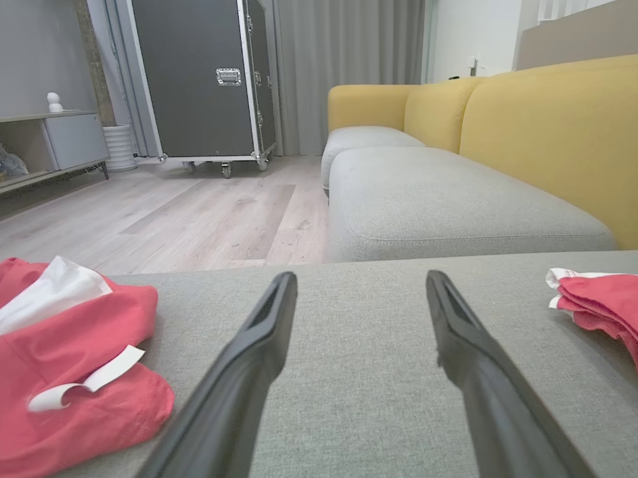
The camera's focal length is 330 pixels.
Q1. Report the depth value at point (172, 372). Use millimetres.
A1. Approx. 242 mm

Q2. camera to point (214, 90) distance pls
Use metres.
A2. Approx. 2.397 m

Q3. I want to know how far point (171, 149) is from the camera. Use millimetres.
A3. Approx. 2558 mm

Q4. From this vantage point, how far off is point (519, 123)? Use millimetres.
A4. Approx. 1013 mm

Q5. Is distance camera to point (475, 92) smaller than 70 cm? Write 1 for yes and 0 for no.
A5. 0

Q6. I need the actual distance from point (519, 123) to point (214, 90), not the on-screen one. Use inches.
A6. Approx. 80.3 in

